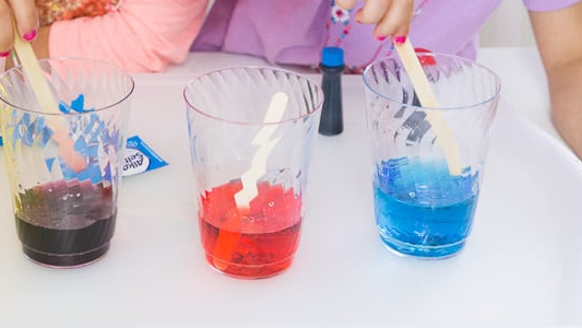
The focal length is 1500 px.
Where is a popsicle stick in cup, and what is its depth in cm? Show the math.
Location: (252, 176)
Edge pixels: (220, 268), (283, 93)
Span in the image = √((283 − 220)² + (268 − 93)²) = 186 px
True span ≈ 10.4 cm
Depth = focal length × true span / span in the image = 1500 × 10.4 / 186 = 83.9 cm
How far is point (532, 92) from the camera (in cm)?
109.7
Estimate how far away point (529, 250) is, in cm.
87.4
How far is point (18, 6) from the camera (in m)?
0.88
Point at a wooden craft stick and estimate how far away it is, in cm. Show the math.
Location: (430, 104)
Edge pixels: (403, 43), (460, 175)
Span in the image = √((460 − 403)² + (175 − 43)²) = 144 px
True span ≈ 8.3 cm
Depth = focal length × true span / span in the image = 1500 × 8.3 / 144 = 86.5 cm
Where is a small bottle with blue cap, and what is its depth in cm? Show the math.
Location: (331, 91)
Edge pixels: (331, 135), (332, 46)
Span in the image = √((332 − 331)² + (135 − 46)²) = 89 px
True span ≈ 5.8 cm
Depth = focal length × true span / span in the image = 1500 × 5.8 / 89 = 97.8 cm
